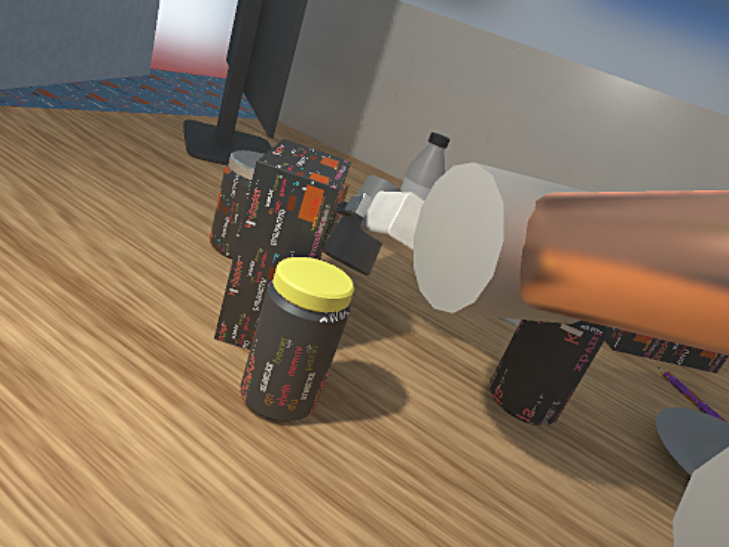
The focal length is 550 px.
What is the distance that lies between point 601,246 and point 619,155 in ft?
2.766

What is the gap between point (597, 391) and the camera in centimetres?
65.3

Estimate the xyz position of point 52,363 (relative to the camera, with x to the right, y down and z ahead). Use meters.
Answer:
(-0.233, 0.067, 0.418)

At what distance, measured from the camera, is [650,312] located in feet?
0.907

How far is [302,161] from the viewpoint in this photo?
48.0 cm

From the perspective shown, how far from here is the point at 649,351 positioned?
31.12 inches

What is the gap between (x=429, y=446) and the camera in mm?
467

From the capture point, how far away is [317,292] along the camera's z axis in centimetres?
38.9

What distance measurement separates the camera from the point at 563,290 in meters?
0.326

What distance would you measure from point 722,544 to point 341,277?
0.284 m

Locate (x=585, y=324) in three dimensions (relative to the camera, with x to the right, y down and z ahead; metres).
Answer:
(0.200, 0.046, 0.495)

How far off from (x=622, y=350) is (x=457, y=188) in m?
0.525

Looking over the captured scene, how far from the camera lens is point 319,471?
1.321 ft

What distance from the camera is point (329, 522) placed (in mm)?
365

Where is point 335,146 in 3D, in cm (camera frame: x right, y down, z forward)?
(-7.0, -30.8, 134.9)

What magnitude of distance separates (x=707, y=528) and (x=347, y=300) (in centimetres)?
25.6

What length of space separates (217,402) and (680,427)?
1.681ft
